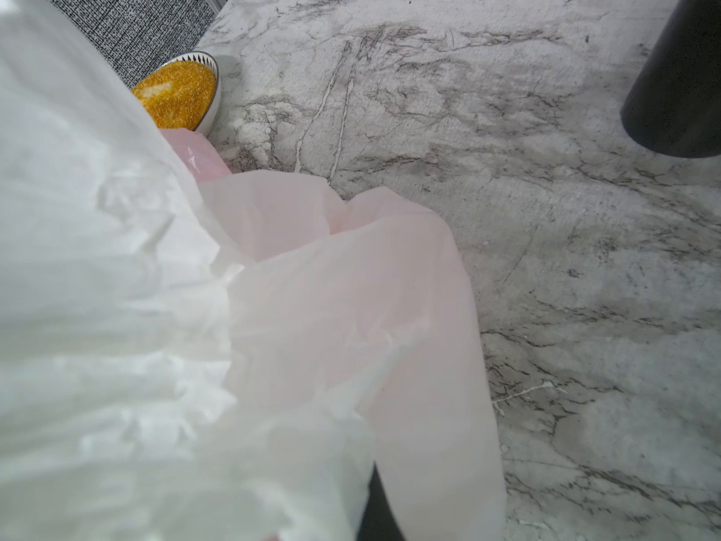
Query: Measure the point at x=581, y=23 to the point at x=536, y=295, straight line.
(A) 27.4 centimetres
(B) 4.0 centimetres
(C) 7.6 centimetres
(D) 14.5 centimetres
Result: A
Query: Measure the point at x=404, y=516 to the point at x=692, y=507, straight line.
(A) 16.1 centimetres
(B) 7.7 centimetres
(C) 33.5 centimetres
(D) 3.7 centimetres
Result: A
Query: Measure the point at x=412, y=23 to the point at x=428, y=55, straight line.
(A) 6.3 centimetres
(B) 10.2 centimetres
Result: A
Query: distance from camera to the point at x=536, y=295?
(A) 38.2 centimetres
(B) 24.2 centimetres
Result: B
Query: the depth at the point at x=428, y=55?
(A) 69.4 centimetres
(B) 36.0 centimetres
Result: B
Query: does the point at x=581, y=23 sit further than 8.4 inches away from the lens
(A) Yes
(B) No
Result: A
